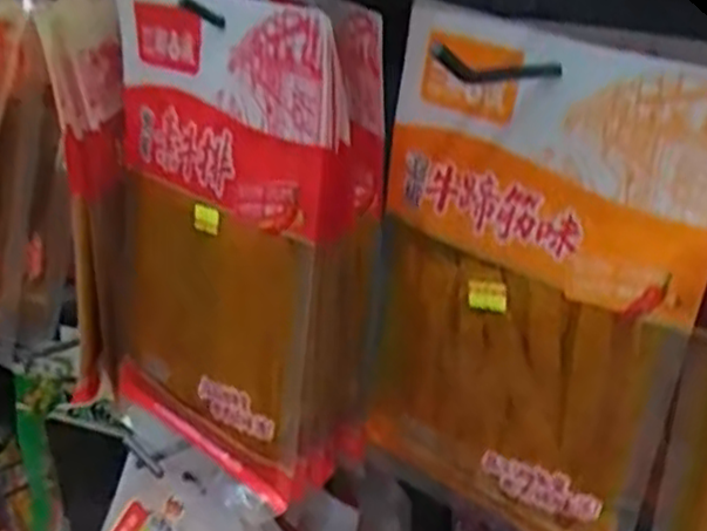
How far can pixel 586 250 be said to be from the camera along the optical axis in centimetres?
37.5

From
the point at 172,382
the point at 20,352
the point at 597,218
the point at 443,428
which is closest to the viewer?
the point at 597,218

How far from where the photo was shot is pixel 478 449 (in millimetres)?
444

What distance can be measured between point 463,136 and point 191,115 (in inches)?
5.83

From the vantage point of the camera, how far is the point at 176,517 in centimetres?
55.2

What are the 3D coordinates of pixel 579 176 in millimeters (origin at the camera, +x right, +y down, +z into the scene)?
(98, -39, 371)

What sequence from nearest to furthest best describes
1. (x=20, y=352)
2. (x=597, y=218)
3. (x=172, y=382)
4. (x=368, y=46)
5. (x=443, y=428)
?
(x=597, y=218) < (x=368, y=46) < (x=443, y=428) < (x=172, y=382) < (x=20, y=352)

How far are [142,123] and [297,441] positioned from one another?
19.7cm

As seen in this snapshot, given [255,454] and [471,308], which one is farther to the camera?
[255,454]

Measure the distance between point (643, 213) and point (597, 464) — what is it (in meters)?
0.127

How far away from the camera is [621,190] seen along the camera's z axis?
0.360 meters

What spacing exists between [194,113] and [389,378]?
0.586 feet

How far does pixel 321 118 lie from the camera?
0.383m

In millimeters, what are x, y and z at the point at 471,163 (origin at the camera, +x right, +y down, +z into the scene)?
(56, -49, 408)

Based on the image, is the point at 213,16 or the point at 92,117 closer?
the point at 213,16

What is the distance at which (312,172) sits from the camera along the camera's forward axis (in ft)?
1.278

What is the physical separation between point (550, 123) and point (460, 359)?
0.130 m

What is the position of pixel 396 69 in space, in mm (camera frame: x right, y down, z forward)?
(21, -95, 417)

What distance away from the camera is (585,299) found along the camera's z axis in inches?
14.90

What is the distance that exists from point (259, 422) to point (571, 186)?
201 mm

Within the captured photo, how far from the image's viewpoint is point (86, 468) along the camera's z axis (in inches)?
28.83

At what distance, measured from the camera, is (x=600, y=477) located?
0.407 meters
